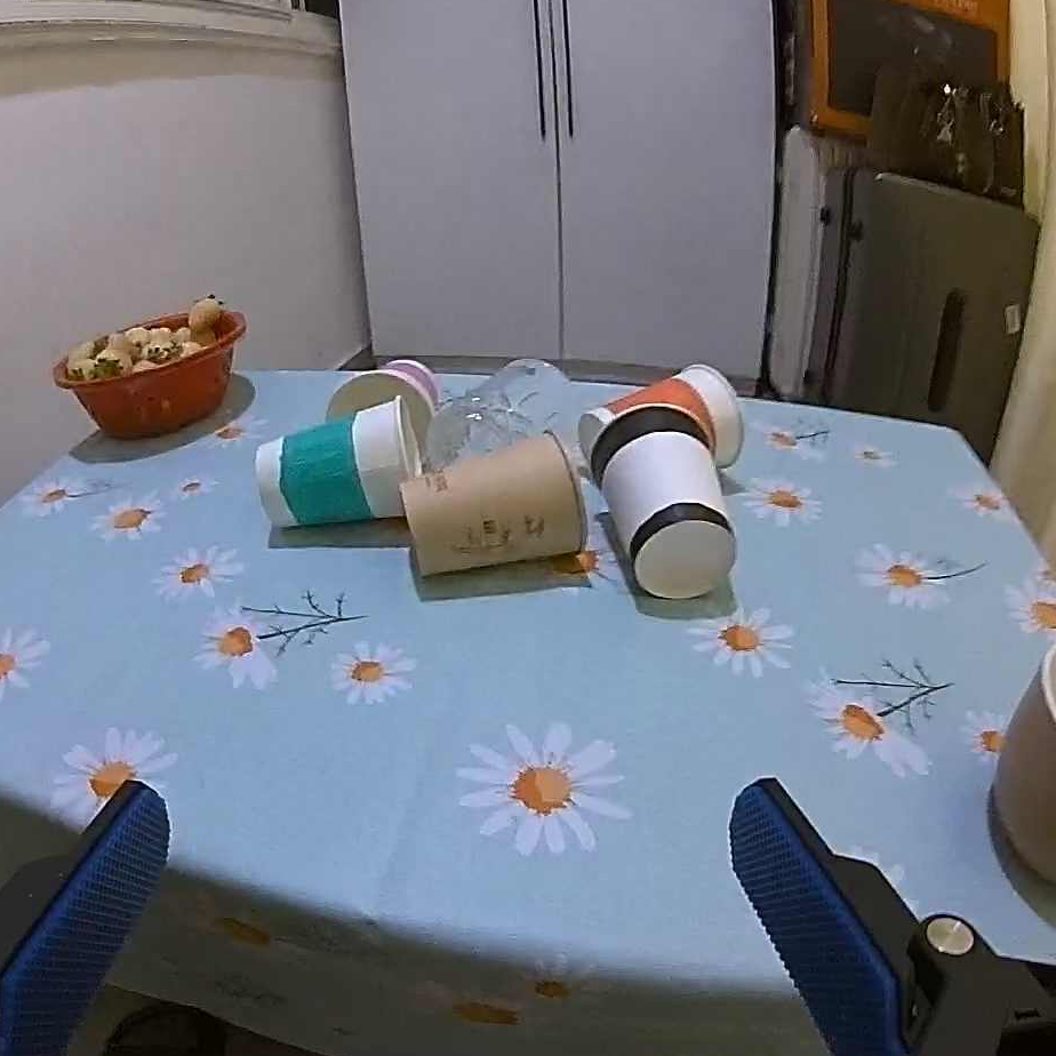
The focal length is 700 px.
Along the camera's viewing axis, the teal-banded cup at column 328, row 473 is 39.2 cm out.
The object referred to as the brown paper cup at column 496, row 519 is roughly 8.8 cm long.
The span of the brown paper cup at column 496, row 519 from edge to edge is 5.8 cm.
